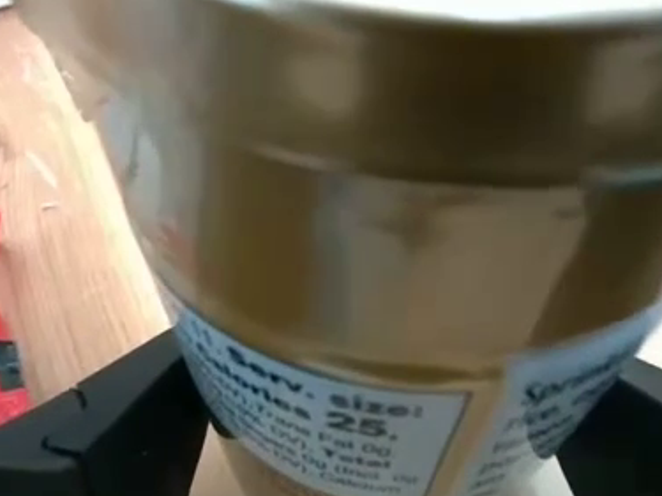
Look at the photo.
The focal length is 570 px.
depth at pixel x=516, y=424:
6.6 centimeters
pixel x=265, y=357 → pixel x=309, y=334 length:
0.8 centimeters
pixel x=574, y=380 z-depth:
6.4 centimeters
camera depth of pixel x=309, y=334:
5.6 centimeters
